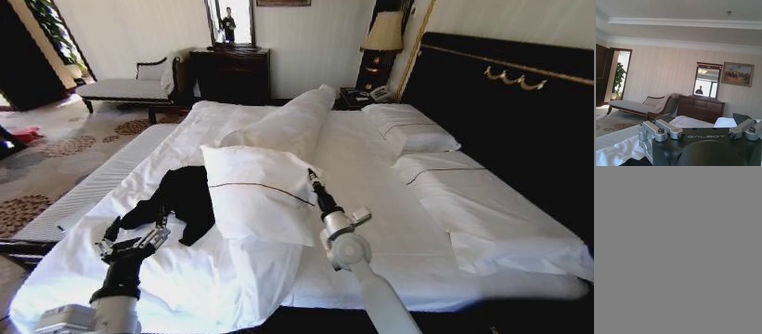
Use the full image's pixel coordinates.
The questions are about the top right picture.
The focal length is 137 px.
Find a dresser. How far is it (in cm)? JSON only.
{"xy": [700, 108], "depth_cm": 340.7}
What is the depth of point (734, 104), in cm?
368.6
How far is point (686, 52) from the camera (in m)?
4.156
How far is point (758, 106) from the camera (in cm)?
353.8
